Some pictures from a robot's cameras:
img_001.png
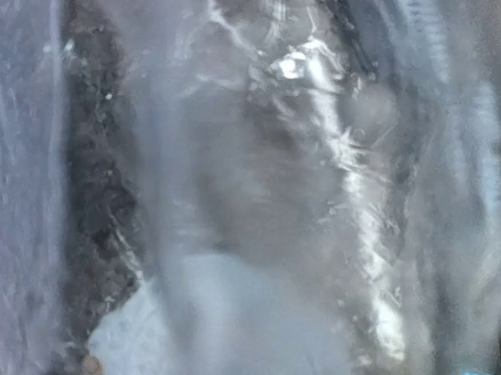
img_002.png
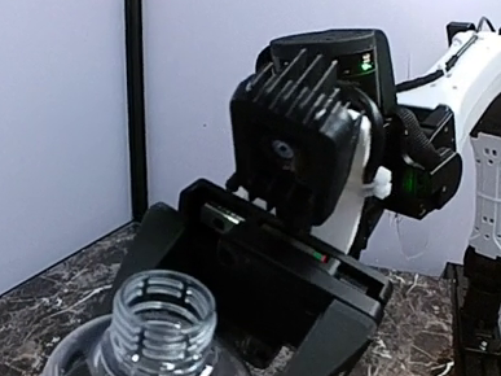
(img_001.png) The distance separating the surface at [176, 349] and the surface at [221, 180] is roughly 14.0 cm.
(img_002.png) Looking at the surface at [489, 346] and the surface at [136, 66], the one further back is the surface at [136, 66].
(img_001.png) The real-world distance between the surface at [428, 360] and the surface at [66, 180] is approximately 35.5 cm.
